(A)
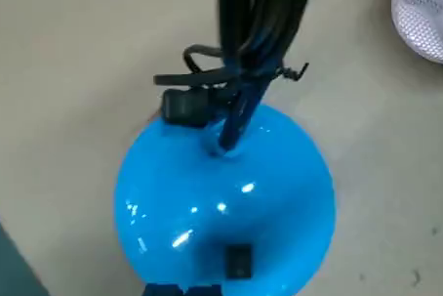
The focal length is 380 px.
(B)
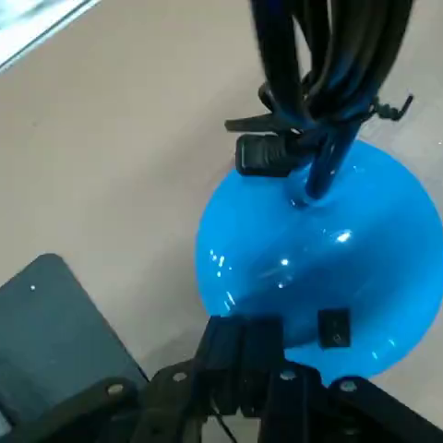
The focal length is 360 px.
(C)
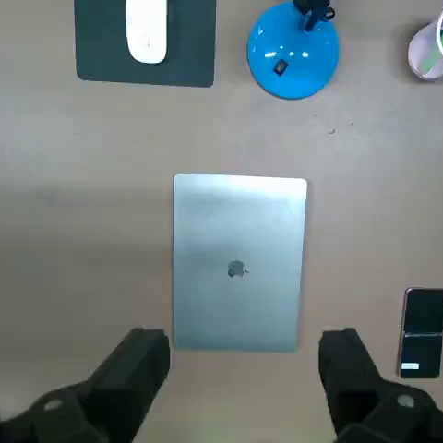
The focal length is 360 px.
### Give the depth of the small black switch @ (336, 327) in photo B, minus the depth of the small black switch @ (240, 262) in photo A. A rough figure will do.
-4 cm

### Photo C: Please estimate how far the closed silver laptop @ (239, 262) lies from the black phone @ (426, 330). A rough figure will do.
around 35 cm

